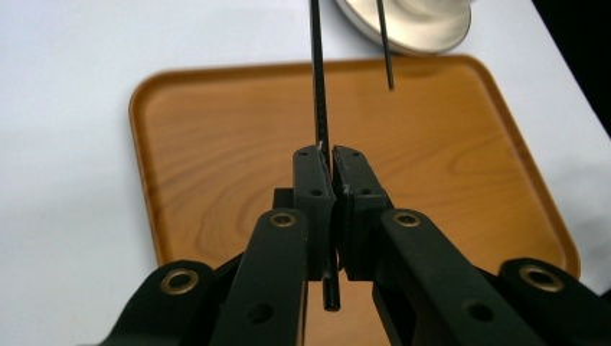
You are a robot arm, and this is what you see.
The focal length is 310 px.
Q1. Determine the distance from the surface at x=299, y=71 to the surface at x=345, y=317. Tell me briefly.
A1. Straight line: 202 mm.

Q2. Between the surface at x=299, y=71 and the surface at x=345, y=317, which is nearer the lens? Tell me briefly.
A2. The surface at x=345, y=317 is in front.

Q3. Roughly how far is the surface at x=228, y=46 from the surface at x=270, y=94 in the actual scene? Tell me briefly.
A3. approx 56 mm

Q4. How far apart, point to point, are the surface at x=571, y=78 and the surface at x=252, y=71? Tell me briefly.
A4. My estimate is 478 mm.

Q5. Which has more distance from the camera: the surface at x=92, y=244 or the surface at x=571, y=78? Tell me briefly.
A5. The surface at x=571, y=78 is further.

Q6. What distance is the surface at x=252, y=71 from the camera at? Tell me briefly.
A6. Roughly 252 mm.

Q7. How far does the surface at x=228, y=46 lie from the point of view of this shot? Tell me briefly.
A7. Estimated at 264 mm.

